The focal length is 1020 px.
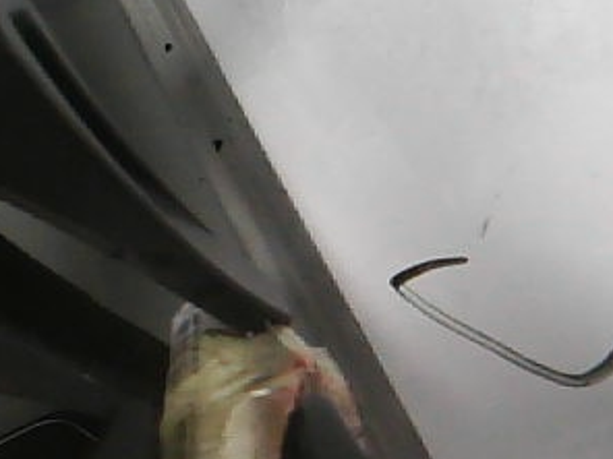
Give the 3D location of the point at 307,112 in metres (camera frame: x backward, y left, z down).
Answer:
(-0.258, 0.000, -0.030)

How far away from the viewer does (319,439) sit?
0.10 m

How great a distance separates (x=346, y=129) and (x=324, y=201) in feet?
0.06

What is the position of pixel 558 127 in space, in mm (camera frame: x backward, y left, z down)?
(-213, -51, -21)

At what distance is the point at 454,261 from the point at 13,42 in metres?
0.12

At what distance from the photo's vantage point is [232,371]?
15.7 cm

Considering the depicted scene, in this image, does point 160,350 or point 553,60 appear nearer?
point 160,350

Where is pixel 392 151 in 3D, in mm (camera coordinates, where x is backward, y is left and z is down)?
(-241, -20, -18)

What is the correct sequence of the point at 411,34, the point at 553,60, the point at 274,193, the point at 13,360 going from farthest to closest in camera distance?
1. the point at 274,193
2. the point at 411,34
3. the point at 553,60
4. the point at 13,360

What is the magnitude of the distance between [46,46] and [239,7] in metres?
0.12

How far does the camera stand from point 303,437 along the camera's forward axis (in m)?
0.10

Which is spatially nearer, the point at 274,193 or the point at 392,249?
the point at 392,249

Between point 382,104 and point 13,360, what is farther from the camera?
point 382,104

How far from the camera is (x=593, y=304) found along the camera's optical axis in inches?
8.30

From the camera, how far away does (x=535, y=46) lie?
0.705 ft

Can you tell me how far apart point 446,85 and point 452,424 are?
76 mm

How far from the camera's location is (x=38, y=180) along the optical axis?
0.14 m

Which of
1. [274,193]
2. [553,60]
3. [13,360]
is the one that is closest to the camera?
[13,360]

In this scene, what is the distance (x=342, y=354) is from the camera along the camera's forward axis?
0.25 metres

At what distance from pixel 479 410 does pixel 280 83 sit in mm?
95

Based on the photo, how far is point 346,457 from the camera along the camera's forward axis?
0.10 m

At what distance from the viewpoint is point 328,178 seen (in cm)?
25.5

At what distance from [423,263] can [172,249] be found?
9.1 centimetres
